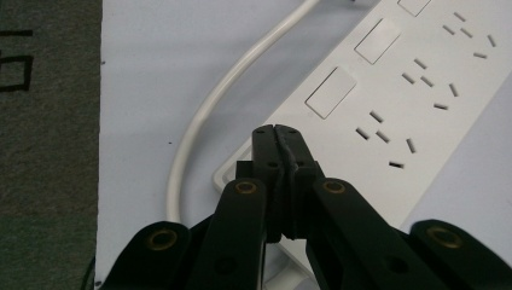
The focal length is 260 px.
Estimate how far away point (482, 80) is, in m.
0.15
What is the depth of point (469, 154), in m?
0.17
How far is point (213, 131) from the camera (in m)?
0.16
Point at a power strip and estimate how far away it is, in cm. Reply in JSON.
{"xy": [384, 108], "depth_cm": 14.0}
